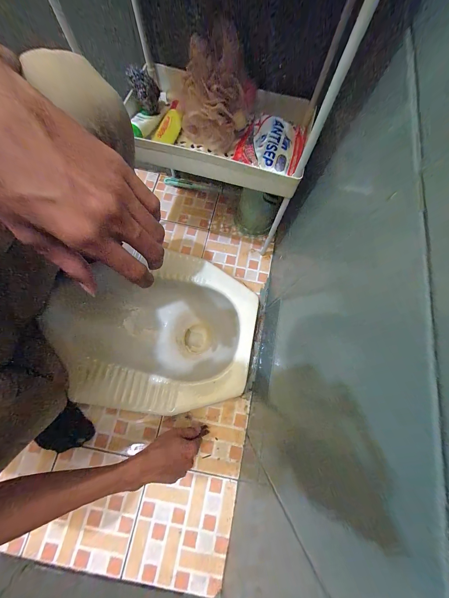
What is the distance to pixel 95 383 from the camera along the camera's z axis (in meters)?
0.479

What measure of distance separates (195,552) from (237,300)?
540mm

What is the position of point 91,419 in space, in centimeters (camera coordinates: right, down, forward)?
(-30.6, 27.6, 48.9)

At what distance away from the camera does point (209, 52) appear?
12.35 inches

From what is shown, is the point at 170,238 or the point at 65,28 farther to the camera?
the point at 170,238

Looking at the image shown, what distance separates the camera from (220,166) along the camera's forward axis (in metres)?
0.383

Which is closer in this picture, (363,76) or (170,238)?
(363,76)

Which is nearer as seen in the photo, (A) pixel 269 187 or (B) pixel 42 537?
(A) pixel 269 187

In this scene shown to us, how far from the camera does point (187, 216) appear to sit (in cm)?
65.6

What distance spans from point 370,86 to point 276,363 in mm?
508

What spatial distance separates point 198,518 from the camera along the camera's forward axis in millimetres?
454

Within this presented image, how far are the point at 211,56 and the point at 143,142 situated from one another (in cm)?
16.3

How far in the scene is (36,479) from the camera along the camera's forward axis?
333 millimetres

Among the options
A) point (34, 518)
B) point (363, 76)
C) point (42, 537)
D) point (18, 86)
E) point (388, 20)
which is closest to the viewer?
point (18, 86)

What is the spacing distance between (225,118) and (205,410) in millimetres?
607

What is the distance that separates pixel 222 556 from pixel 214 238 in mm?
741

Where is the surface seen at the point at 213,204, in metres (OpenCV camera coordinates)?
(-0.035, -0.295, 0.663)

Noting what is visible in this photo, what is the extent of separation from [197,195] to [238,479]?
76.5 centimetres

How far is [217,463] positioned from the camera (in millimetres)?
483

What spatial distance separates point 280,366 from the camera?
53.5 centimetres

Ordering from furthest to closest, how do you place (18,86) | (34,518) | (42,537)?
(42,537), (34,518), (18,86)

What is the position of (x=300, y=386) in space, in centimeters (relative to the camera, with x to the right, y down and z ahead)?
(18.4, 21.2, 51.4)

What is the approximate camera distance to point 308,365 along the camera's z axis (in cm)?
51.8
